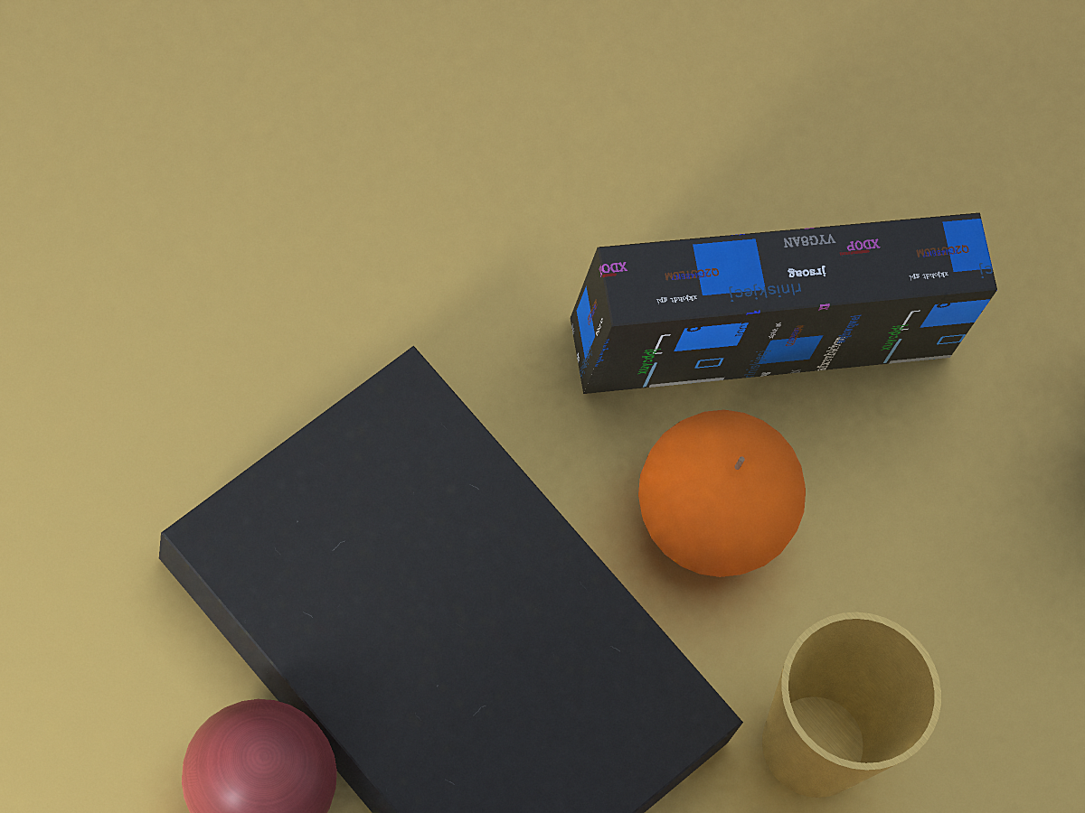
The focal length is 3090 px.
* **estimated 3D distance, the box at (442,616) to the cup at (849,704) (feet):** 0.6
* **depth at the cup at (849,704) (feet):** 4.6
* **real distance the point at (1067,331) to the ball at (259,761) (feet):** 1.5
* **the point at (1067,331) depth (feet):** 4.9
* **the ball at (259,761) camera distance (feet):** 4.3
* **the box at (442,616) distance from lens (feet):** 4.5
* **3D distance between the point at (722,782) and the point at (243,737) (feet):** 0.7
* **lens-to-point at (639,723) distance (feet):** 4.5
